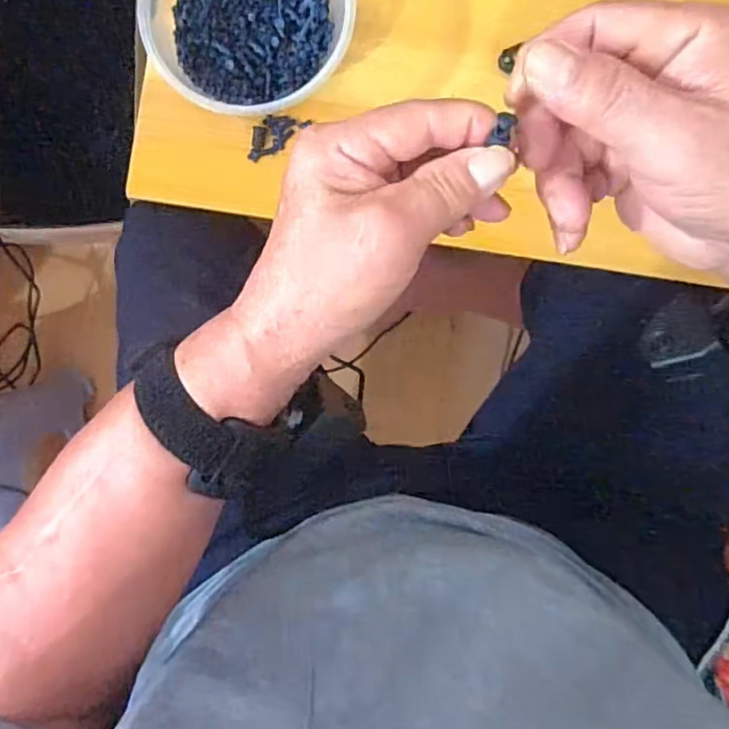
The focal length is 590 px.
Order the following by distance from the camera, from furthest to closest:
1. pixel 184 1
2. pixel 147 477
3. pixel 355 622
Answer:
pixel 184 1
pixel 355 622
pixel 147 477

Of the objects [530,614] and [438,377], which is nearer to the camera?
[530,614]

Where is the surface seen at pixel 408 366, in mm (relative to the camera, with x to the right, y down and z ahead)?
(60, -9, 904)

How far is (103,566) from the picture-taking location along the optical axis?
0.248 metres

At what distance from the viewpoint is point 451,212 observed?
21.9 centimetres

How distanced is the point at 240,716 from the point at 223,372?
0.127 metres

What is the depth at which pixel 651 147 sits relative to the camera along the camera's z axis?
19.4 cm

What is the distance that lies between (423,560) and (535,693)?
86mm

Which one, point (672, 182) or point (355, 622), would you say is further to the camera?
point (355, 622)

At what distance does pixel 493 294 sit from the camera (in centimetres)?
84.0

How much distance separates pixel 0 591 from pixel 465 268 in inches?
27.60

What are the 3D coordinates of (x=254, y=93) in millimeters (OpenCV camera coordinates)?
(-80, -198, 395)

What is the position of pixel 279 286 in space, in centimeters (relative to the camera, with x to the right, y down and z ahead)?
(-3.3, -3.2, 22.0)

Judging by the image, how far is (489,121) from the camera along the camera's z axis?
21.6cm

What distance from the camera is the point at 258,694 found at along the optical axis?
0.257 m

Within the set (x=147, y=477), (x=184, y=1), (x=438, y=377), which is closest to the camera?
(x=147, y=477)

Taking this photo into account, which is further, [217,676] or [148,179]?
[148,179]

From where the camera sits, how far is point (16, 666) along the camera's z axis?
0.248 m

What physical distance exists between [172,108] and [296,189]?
0.902 ft

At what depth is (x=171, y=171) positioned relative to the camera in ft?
1.430

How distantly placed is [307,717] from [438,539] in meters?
0.136

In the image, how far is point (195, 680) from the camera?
0.258m

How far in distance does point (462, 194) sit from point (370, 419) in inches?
28.27
